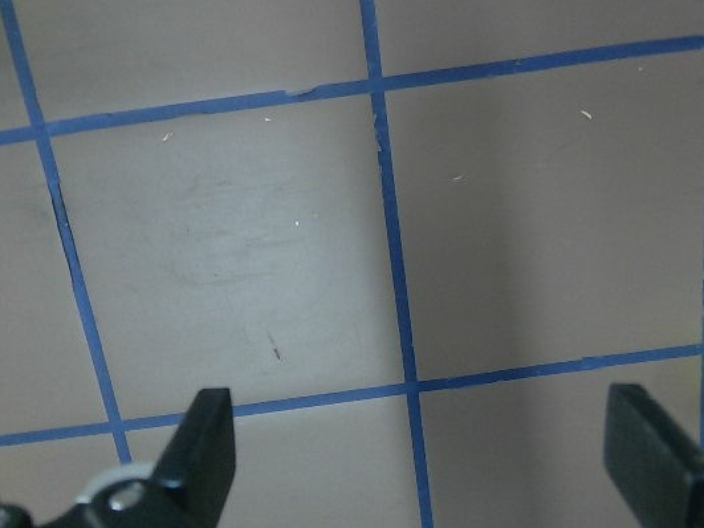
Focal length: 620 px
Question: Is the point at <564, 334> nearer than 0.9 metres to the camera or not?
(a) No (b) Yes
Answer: b

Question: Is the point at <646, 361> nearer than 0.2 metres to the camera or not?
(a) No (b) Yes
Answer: a

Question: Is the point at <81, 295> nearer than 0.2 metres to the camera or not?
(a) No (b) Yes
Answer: a

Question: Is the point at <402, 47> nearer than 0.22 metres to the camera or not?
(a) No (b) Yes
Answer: a

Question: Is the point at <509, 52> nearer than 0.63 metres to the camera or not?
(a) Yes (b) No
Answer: a

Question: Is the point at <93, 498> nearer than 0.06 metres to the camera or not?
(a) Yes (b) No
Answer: b

